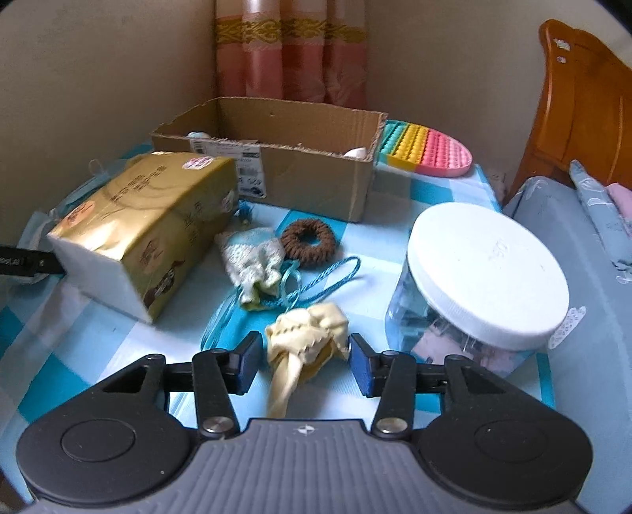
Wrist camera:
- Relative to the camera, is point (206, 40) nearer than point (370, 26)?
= Yes.
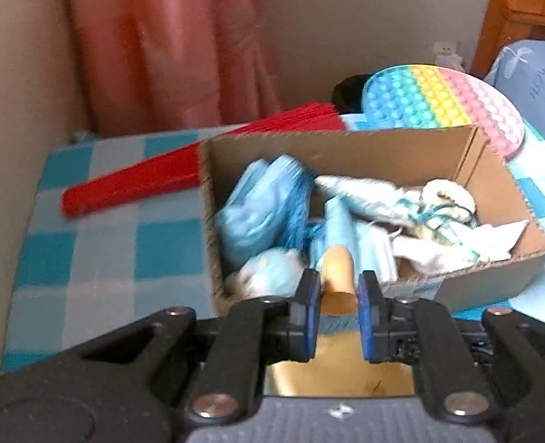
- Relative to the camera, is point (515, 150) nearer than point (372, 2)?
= Yes.
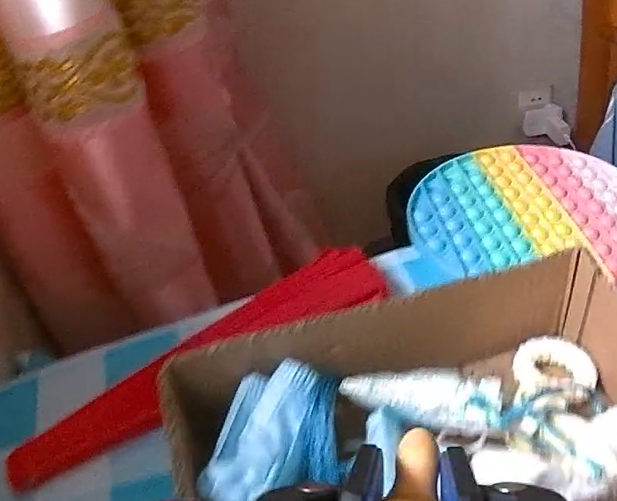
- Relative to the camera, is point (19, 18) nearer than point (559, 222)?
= Yes.
